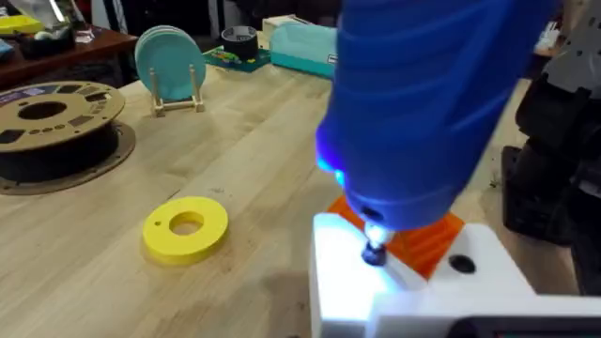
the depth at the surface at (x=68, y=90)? 50.8 cm.
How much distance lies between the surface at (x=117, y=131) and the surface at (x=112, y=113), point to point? 8.9 cm.
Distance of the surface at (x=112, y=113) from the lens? 45.6 cm.
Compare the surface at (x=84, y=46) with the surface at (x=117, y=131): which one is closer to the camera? The surface at (x=117, y=131).
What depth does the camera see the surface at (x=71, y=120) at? 43.4 cm.
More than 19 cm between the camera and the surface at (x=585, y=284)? Yes.
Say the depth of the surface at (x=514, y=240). 39.3 cm.
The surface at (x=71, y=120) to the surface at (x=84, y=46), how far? 96.4 cm.
